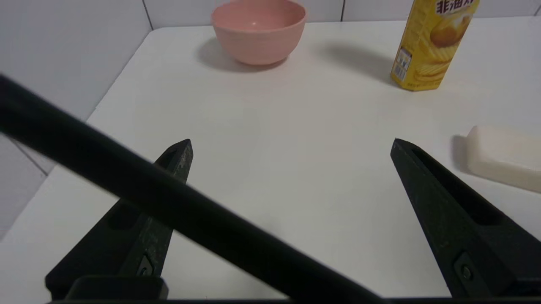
closer: the spot at <156, 17> or the spot at <281, 182>: the spot at <281, 182>
Distance (the spot at <122, 62>, the spot at <259, 169>): 342 mm
the spot at <76, 222> depth estimate: 261 mm
the spot at <76, 222> distance from the spot at <156, 17>: 475 mm
farther from camera (the spot at <303, 249> vs the spot at <259, 169>): the spot at <259, 169>
measured depth of the spot at <176, 245>: 239 mm
